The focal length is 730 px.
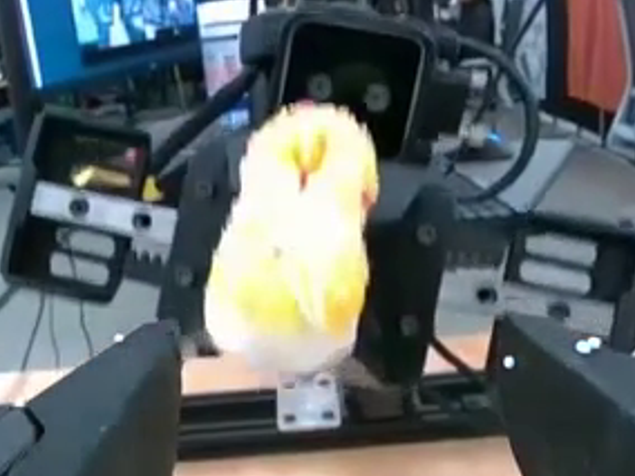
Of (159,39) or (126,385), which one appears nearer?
(126,385)

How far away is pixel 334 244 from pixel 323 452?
0.481 m

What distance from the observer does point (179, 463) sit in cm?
57.3

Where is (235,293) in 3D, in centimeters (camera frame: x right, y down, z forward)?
(-1.3, 0.9, 11.7)

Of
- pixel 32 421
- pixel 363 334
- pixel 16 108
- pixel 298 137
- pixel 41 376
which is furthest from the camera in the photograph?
pixel 16 108

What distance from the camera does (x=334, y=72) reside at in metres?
0.230

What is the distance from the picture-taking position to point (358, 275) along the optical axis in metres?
0.121

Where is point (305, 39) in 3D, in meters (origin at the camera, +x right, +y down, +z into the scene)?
(-0.004, -0.063, 0.226)

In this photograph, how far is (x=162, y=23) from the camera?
1295 mm

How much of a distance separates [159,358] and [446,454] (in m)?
0.505

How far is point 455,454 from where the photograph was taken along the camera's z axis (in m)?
0.559

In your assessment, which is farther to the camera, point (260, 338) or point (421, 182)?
point (421, 182)

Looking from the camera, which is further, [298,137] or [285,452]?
[285,452]

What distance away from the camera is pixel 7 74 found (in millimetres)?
979

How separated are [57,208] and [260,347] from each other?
124 millimetres

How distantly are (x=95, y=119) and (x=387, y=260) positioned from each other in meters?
0.101

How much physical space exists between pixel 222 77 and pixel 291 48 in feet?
2.859

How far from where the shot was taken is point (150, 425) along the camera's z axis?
8.6 cm

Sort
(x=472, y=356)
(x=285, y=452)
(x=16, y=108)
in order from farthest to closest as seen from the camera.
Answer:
(x=16, y=108), (x=472, y=356), (x=285, y=452)

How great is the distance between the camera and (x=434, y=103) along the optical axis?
233 mm

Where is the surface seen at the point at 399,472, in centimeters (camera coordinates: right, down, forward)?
(5.9, 17.2, 54.5)

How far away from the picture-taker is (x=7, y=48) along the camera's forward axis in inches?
37.83

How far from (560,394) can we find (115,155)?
0.171 meters
